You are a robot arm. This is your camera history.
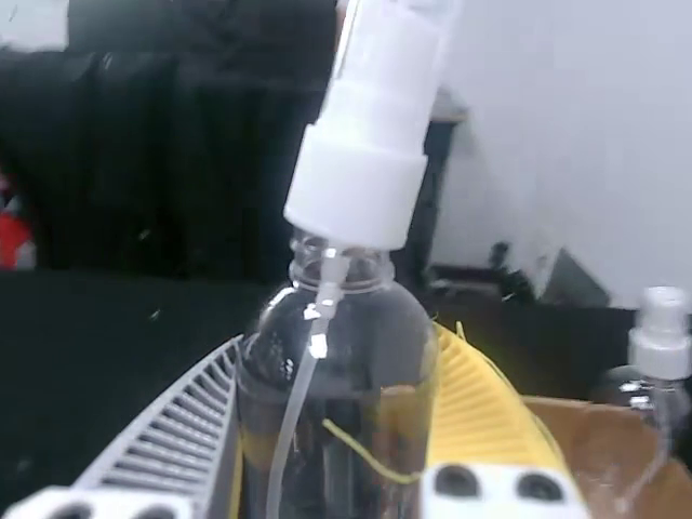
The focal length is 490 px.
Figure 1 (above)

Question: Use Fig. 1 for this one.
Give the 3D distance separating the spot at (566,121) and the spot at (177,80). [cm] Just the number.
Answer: 118

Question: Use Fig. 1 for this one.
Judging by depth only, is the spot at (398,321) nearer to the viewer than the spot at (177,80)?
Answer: Yep.

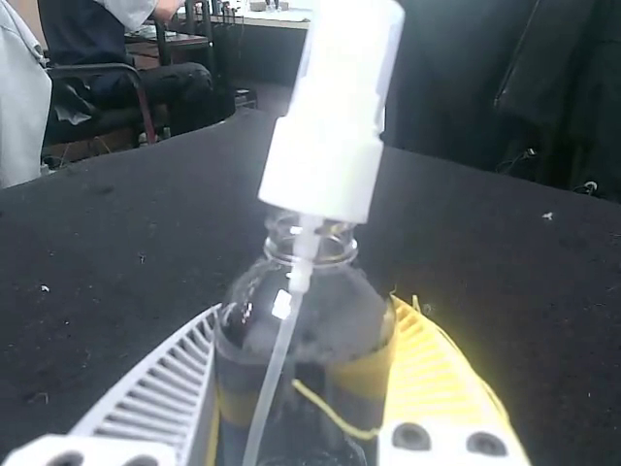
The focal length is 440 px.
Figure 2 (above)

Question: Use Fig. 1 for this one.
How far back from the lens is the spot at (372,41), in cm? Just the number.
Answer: 8

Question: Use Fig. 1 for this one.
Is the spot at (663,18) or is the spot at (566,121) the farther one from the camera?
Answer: spot at (566,121)

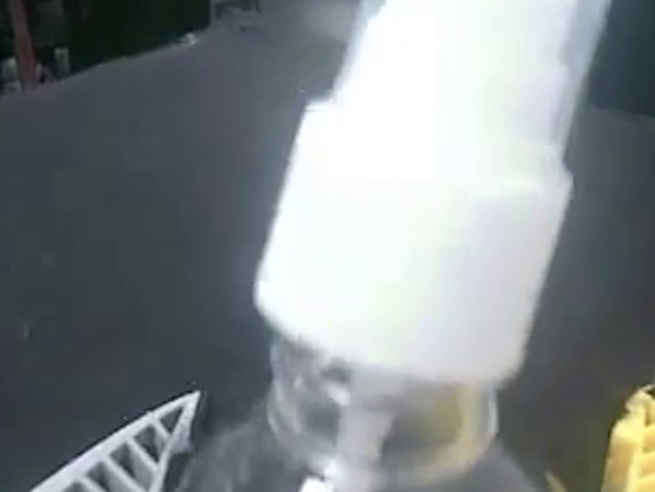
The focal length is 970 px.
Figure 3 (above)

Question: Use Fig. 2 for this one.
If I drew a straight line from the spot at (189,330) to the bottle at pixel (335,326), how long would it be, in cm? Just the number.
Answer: 4

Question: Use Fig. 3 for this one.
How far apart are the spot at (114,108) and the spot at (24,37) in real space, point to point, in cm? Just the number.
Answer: 106

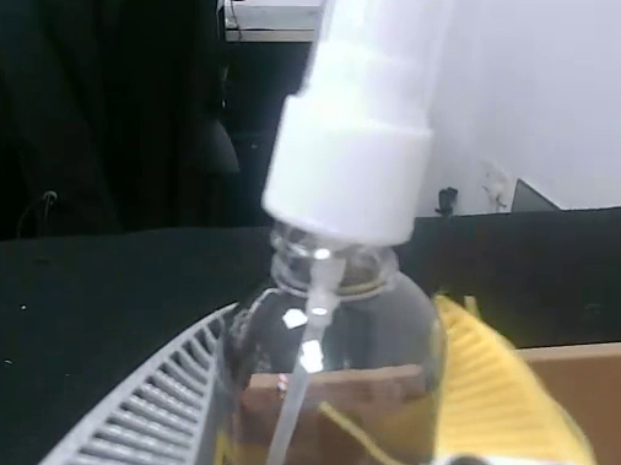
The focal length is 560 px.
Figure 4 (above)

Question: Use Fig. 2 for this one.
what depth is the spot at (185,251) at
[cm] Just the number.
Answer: 28

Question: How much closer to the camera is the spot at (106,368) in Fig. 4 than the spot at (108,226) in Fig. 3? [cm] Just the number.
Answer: 10

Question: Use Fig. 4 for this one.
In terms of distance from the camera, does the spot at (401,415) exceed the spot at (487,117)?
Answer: Nope.

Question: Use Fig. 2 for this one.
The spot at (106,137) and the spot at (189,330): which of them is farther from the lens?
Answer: spot at (106,137)

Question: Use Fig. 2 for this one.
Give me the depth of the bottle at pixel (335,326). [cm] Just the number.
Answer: 9

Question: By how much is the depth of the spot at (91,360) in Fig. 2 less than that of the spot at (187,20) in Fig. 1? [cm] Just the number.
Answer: 35

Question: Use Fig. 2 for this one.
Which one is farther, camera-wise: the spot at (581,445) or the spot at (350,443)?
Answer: spot at (581,445)

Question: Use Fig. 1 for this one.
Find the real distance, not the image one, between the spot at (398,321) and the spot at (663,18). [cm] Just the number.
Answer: 126

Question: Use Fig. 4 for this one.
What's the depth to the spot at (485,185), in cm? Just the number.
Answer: 139

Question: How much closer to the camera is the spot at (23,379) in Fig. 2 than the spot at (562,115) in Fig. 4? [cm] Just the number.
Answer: 88

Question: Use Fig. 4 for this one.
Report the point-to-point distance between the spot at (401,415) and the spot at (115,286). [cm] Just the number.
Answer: 22

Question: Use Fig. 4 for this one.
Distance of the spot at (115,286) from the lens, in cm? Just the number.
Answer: 28

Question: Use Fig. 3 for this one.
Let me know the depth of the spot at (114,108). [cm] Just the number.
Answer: 43

